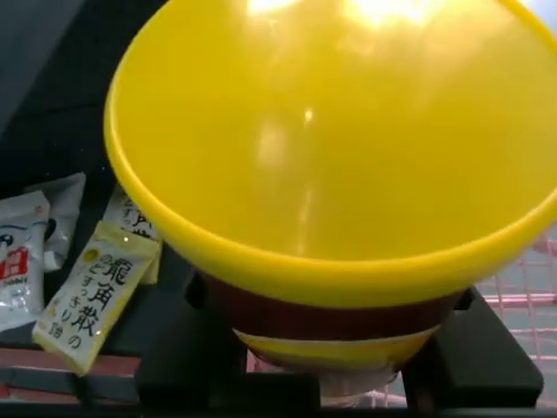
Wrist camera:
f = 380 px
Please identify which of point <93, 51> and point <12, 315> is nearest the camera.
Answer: point <93, 51>
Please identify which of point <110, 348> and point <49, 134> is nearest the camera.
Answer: point <110, 348>
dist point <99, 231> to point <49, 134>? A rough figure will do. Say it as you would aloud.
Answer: seventeen centimetres
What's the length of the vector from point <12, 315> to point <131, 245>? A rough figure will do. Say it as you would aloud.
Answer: twenty-one centimetres
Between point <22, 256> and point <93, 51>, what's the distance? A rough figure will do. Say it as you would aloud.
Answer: thirty-four centimetres
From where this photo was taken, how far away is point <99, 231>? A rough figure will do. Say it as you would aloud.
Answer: sixty centimetres
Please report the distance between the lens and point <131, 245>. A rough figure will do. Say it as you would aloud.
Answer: fifty-six centimetres
